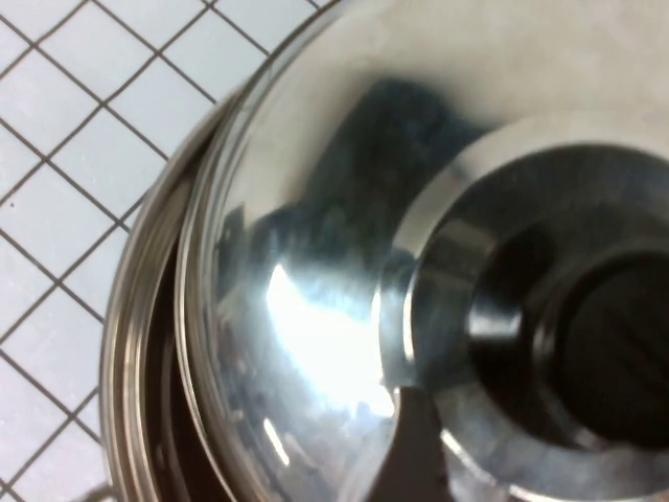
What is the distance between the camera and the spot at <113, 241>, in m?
0.311

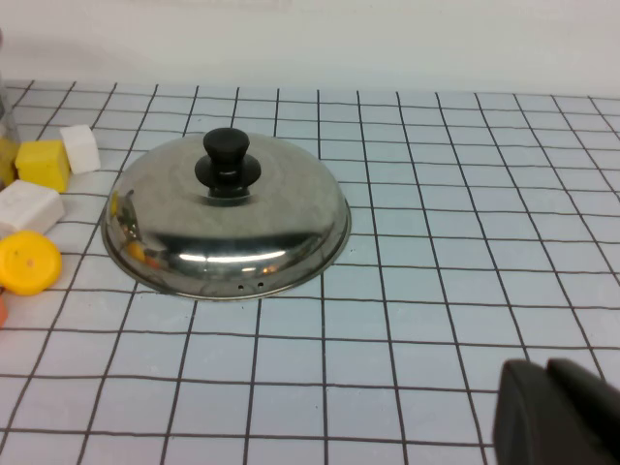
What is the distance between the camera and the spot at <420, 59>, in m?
0.716

